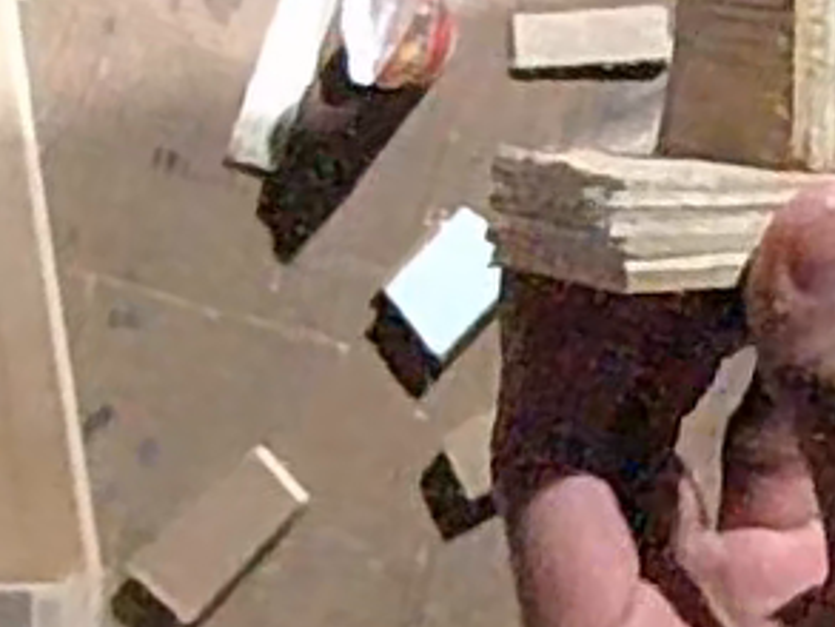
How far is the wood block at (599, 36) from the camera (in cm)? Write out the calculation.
Edge pixels: (509, 47), (672, 39)
Real size ≈ 6.7 cm
Apparent size = √((672 - 509)² + (47 - 39)²) = 163 px
Focal length ≈ 1660 px
Distance from the camera = focal length × real size / apparent size = 1660 × 6.7 / 163 = 68.2 cm
